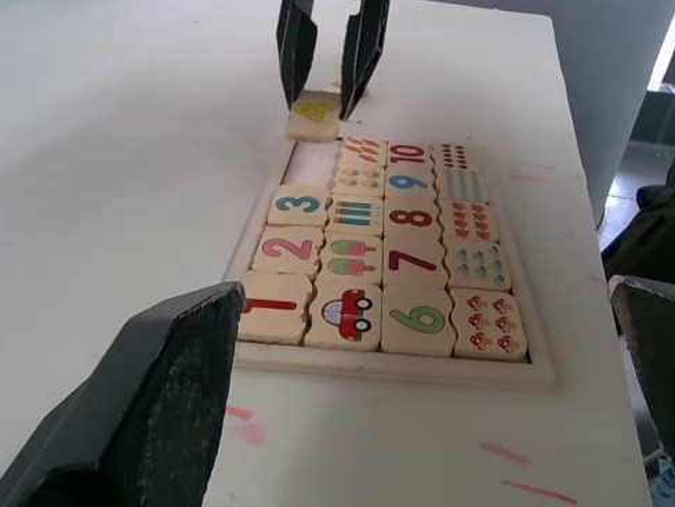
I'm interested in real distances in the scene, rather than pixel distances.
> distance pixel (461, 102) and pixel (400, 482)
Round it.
33 centimeters.
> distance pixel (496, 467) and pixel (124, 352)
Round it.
13 centimeters.
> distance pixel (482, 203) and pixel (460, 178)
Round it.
3 centimeters.
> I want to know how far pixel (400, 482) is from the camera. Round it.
16 centimeters.
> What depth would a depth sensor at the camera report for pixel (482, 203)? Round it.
28 centimeters.
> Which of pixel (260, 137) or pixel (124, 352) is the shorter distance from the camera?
Pixel (124, 352).
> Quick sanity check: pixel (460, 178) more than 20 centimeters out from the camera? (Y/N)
Y.
